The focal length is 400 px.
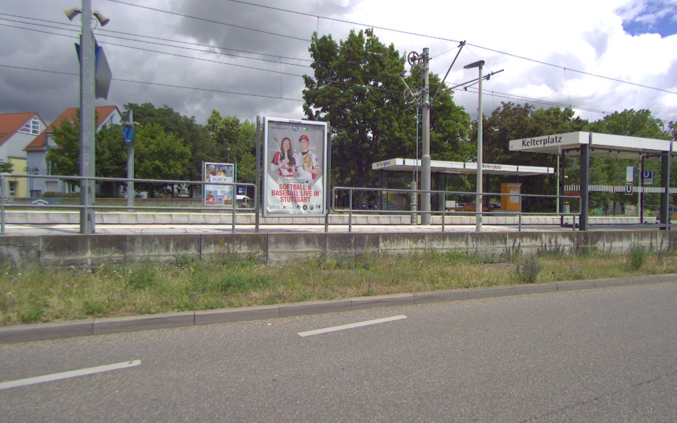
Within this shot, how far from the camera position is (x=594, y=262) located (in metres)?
9.13

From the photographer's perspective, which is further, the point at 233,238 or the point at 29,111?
the point at 29,111

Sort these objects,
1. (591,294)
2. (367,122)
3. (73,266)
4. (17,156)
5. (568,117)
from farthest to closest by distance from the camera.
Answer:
(17,156) > (568,117) > (367,122) > (591,294) > (73,266)

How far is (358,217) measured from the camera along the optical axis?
18243mm

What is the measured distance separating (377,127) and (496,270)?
793 inches

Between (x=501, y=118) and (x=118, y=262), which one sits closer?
(x=118, y=262)

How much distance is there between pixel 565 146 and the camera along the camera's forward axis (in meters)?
11.5

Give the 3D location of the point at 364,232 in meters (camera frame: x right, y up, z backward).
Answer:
(0.52, -0.42, -8.32)

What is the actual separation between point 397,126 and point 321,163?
70.3ft

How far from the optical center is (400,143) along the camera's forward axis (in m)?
28.2

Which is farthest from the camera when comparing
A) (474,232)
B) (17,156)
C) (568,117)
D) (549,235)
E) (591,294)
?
(17,156)

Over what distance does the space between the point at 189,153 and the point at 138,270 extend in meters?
43.2

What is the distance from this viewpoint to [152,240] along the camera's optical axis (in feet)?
21.8

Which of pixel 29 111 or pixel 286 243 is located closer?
pixel 286 243

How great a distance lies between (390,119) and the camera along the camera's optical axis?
2782 cm

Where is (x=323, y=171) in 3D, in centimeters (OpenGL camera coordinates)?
(-31, 78, -806)

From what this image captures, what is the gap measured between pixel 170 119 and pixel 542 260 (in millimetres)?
42859

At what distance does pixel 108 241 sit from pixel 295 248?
3225 mm

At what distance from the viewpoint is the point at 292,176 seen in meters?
7.78

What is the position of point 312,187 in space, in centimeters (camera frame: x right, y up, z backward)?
(-52, 47, -795)

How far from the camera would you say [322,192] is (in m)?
8.02

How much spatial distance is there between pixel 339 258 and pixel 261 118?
9.88 ft

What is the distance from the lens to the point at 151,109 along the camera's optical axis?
153 ft
